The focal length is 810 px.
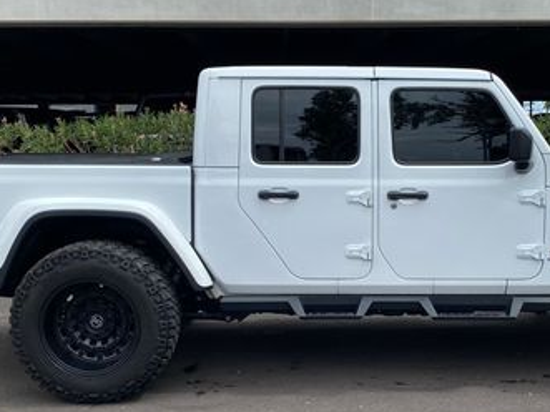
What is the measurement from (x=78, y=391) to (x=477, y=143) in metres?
2.83

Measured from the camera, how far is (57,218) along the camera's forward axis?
4984 mm

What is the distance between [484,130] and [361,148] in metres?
0.78

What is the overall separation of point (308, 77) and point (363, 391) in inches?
78.4

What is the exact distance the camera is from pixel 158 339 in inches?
189

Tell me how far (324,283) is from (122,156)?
163cm

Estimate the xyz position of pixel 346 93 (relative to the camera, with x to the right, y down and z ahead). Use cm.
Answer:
(44, -69, 499)

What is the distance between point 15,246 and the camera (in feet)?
16.0

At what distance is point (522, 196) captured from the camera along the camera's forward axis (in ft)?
15.8

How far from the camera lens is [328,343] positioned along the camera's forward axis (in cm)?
620

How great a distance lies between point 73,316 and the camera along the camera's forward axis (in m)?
4.99

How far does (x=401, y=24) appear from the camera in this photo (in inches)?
378

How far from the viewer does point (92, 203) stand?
4844 mm

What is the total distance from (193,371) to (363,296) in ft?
4.54

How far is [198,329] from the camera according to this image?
266 inches

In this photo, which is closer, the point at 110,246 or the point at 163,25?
the point at 110,246

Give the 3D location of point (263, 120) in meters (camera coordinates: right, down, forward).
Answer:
(-0.07, -0.52, 4.99)

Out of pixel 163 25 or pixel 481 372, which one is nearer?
pixel 481 372

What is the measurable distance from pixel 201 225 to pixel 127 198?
47 centimetres

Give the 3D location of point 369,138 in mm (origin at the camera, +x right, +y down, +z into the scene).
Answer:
(577, -410, 4901)

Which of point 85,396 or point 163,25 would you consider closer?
point 85,396
